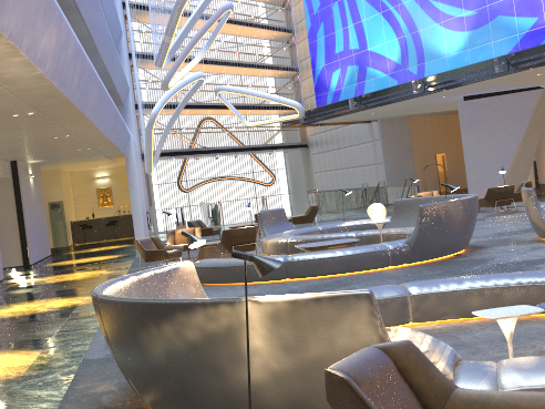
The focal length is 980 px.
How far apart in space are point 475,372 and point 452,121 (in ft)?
169

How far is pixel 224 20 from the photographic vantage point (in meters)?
35.8

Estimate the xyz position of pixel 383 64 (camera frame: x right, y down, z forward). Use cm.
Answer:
(459, -580, 4131)

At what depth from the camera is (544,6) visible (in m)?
32.0

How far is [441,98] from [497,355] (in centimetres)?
3239

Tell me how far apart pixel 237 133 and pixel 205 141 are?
3.79 metres

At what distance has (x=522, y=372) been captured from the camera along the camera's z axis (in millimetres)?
5794

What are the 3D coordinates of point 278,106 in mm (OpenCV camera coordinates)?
(362, -6268, 63314)

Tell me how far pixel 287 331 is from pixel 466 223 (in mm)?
12059

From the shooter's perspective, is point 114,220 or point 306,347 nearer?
point 306,347

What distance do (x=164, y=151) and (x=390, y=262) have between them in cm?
3563

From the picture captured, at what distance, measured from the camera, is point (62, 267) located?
27965 millimetres

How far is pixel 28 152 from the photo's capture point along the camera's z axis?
92.7ft

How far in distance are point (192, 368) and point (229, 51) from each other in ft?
174

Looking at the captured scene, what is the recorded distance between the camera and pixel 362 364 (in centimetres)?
486

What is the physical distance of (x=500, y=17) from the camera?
3404 centimetres

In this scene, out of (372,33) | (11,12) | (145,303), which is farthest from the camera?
(372,33)

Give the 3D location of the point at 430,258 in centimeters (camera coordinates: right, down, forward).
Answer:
(265, 91, 1691)

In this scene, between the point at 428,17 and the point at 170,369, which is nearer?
the point at 170,369

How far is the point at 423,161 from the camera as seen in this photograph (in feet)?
175

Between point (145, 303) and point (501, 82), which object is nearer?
point (145, 303)

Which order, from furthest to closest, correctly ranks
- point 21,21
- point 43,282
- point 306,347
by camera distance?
point 43,282 > point 21,21 > point 306,347

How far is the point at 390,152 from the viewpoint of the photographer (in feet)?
172
